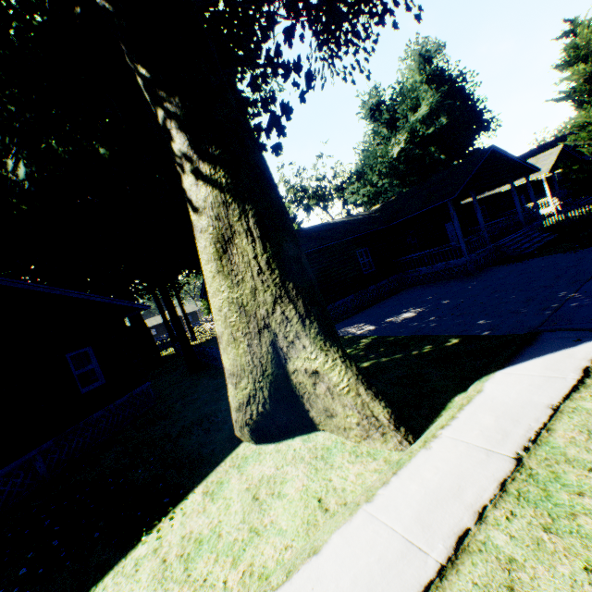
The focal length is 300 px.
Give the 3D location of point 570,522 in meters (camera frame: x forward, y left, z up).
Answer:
(2.91, -2.70, -2.23)

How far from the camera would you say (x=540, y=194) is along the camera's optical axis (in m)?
51.0

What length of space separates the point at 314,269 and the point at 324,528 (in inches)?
559

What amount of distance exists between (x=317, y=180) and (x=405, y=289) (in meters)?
44.5

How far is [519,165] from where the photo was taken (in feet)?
66.0

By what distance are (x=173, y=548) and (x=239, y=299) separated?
445cm

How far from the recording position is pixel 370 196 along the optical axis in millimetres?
49844

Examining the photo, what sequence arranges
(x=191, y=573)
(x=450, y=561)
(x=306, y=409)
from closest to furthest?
(x=450, y=561) < (x=191, y=573) < (x=306, y=409)

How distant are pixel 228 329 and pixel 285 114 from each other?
1676 centimetres

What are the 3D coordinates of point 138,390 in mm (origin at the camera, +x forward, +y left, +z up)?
(13195, 7031, -4227)

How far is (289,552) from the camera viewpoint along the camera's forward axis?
3.81 metres

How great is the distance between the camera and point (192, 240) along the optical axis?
2709cm

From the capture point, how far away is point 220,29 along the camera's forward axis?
45.8ft

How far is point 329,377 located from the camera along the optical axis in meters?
5.79

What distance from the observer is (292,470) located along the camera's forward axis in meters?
5.42

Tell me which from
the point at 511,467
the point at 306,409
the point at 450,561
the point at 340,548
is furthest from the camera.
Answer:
the point at 306,409

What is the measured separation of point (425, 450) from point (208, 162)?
6994 millimetres

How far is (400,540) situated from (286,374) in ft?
11.8

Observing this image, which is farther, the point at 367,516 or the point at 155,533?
the point at 155,533

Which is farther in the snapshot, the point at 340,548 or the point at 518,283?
the point at 518,283

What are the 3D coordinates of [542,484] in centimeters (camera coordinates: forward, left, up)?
(338, -282, -215)

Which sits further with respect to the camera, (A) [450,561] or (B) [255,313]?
(B) [255,313]

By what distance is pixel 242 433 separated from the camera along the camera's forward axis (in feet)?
22.6
